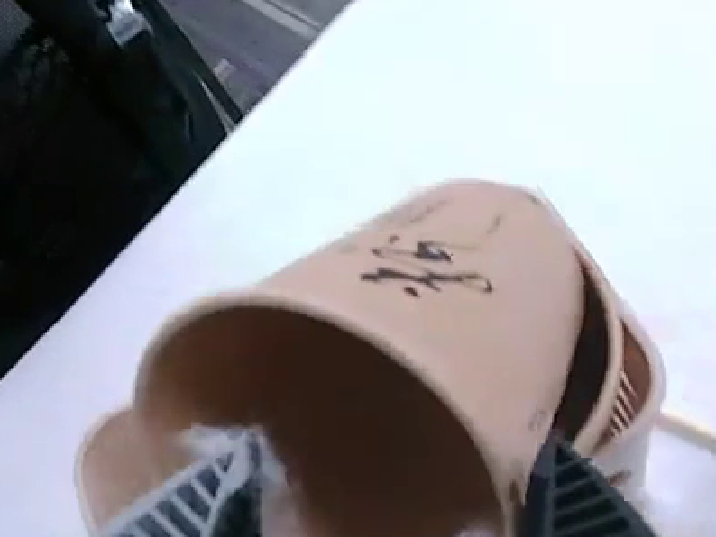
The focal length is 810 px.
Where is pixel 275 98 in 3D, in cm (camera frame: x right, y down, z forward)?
(-4.8, -9.8, 47.2)

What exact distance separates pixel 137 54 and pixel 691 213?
18.92 inches

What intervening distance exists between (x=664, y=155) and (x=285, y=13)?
106.8 centimetres

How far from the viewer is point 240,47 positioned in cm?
134.9

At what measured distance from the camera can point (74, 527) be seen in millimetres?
396

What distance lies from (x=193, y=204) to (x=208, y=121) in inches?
14.13

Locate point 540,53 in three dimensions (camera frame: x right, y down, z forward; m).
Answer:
(0.092, -0.109, 0.426)

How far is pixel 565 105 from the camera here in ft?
1.341

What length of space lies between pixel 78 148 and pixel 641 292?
52.0cm

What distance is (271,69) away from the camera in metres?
1.309

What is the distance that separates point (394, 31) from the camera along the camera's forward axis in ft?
1.518

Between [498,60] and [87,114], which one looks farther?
[87,114]

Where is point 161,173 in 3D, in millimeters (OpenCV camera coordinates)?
(-189, -91, 780)

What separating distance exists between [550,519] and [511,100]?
33.5cm

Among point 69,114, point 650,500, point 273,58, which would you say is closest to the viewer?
point 650,500

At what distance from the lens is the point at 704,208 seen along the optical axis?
1.199ft

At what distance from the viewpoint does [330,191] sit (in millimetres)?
432

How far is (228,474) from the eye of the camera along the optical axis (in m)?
0.120

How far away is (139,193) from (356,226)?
0.414 metres

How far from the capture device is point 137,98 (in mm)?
706

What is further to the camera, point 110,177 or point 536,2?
point 110,177

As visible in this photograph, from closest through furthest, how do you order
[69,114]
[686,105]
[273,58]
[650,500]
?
[650,500], [686,105], [69,114], [273,58]

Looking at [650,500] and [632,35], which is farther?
[632,35]
